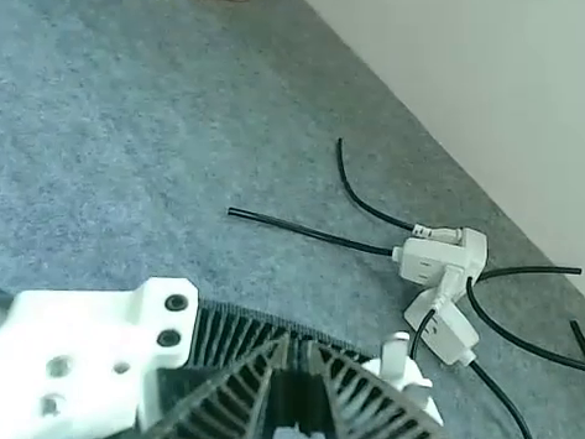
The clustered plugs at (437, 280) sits 38.6 centimetres from the camera.
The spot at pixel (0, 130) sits 39.5 centimetres from the camera.
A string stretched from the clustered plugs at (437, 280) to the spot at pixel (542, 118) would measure 19.4 centimetres.
